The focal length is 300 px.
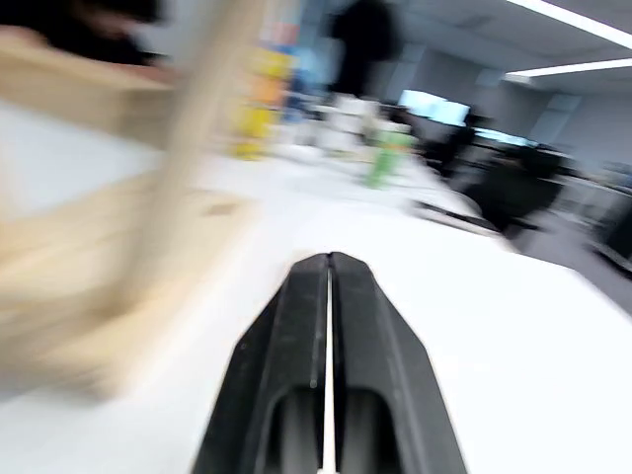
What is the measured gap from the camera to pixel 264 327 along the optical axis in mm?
63

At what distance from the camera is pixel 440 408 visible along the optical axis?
56mm

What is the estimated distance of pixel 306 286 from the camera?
2.80 inches

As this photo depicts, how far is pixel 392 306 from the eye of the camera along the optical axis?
0.068m

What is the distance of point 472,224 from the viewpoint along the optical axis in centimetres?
61.8

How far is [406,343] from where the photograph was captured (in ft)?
0.202

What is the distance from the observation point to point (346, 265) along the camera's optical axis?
8.0cm

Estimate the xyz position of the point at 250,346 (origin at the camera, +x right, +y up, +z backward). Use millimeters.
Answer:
(-14, -19, -61)

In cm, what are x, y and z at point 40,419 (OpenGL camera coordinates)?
(-12.7, -7.6, -13.4)

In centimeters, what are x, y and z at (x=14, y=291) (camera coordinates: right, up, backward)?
(-16.6, -2.1, -16.1)

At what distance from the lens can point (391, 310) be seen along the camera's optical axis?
0.218 feet

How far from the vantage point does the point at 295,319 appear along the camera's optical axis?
62 mm
